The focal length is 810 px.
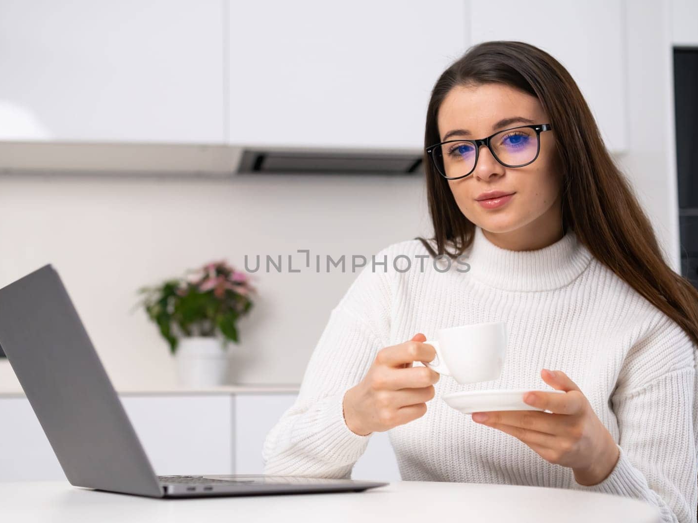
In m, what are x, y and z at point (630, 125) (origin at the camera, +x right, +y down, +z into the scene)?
(0.89, -0.43, 2.56)

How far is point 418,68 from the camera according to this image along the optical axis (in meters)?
2.48

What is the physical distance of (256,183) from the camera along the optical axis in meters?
2.77

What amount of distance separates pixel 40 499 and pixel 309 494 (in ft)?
0.93

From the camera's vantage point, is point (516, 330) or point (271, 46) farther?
point (271, 46)

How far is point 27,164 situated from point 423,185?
1305mm

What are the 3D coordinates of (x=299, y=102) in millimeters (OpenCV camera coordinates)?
(-148, -476, 2425)

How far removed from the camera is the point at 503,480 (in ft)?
3.97

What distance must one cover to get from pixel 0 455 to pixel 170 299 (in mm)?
670

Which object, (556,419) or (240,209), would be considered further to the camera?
(240,209)

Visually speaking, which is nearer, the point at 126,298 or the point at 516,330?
the point at 516,330

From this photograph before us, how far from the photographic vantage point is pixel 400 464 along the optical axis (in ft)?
4.34

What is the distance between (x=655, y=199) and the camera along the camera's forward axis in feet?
7.90

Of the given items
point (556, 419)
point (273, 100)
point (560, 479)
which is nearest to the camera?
point (556, 419)

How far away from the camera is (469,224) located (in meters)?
1.43

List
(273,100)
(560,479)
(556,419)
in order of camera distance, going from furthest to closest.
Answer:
(273,100)
(560,479)
(556,419)

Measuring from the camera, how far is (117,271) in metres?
2.68

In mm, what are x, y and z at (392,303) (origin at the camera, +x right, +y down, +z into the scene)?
(72, 70, 1346)

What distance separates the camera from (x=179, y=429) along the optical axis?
2.23 metres

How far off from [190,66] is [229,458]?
1.14 metres

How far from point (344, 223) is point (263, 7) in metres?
0.77

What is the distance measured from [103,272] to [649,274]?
191 cm

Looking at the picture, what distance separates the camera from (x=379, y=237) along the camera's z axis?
9.26ft
